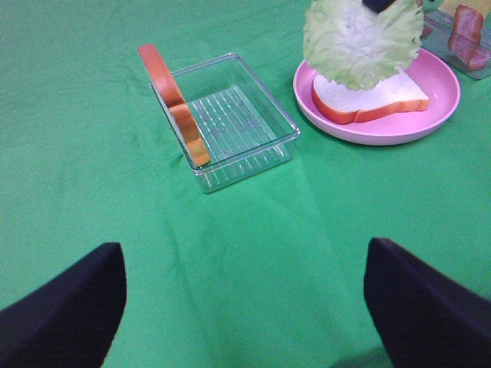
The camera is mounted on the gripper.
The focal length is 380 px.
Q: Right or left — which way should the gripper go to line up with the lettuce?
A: right
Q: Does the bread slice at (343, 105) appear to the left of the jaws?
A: no
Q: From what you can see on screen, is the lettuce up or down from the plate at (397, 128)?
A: up
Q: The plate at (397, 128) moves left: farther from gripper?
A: no
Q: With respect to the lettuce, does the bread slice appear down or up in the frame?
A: down
